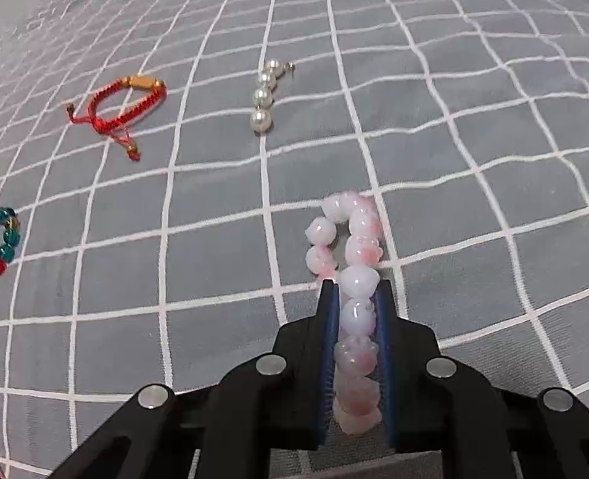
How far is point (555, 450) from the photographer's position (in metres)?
0.045

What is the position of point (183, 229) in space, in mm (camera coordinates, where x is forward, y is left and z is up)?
(172, 52, 4)

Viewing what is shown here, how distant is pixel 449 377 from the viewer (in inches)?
2.69

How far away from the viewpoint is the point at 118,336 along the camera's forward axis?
0.150m

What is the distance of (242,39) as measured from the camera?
0.847ft

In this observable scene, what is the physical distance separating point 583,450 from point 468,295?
0.093 meters

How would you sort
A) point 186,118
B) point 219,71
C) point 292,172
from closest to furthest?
1. point 292,172
2. point 186,118
3. point 219,71

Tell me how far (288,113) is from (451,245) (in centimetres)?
11.3

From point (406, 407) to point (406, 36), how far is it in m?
0.238

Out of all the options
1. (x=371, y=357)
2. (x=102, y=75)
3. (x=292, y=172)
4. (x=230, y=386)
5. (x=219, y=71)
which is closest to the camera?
(x=230, y=386)

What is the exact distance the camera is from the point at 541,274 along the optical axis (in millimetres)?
130

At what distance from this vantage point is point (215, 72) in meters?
0.236

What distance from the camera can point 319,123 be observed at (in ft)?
0.634

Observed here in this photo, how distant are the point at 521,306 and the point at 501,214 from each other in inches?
1.68

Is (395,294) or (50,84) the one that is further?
(50,84)

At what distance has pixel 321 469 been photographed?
0.114 metres

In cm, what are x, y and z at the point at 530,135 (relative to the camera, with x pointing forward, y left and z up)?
(16.3, -12.0, 5.2)

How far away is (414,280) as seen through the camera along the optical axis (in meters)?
0.142

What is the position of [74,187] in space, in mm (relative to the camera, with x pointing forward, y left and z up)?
(199, 133, 27)

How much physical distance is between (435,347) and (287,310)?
72 millimetres

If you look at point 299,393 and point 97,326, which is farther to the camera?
point 97,326

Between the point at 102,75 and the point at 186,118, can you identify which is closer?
the point at 186,118

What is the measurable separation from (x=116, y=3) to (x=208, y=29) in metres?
0.248
